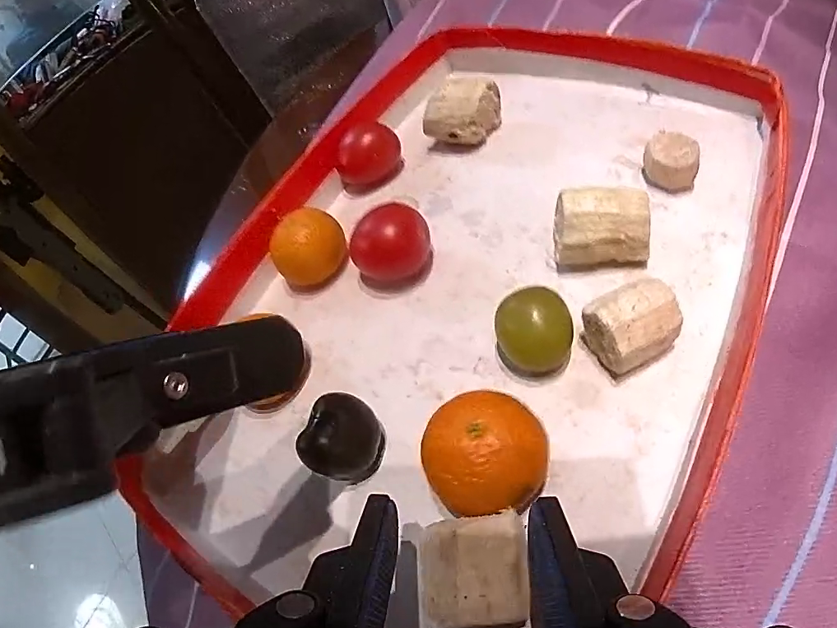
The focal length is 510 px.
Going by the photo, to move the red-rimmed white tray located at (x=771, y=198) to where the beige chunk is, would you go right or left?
Left
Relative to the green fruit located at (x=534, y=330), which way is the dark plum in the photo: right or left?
Left
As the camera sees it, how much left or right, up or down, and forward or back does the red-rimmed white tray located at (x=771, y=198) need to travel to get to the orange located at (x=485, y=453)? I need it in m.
Left: 0.108 meters, down: 0.085 meters, back: 0.021 meters
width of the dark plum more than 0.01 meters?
Yes
